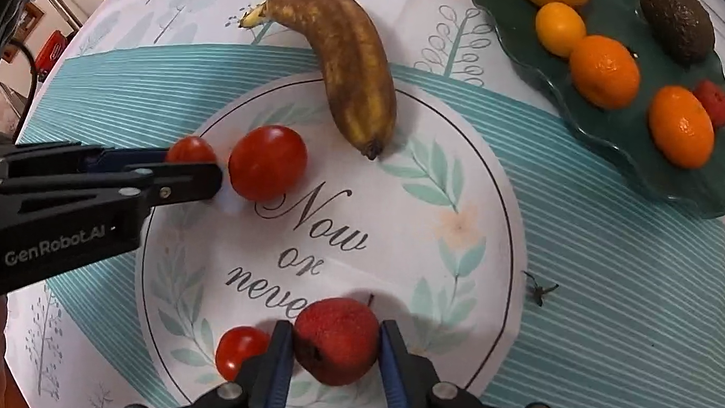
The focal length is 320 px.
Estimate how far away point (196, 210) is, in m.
0.165
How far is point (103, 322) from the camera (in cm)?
16.8
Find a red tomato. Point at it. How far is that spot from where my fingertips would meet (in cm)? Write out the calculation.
Where the fingertips would meet: pixel (338, 333), depth ≈ 12.9 cm
Red tomato: pixel (268, 161), depth ≈ 13.3 cm
Forward = object depth − fingertip depth = 13.3 − 12.9 = 0.4 cm
Right of the fingertips ≈ -3.0 cm
Down from the fingertips ≈ -7.2 cm
Total distance = √(forward² + right² + down²) = √(0.4² + (-3.0)² + (-7.2)²) = 7.8 cm
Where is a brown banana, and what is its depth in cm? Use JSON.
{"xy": [338, 29], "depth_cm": 13.0}
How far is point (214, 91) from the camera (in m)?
0.183
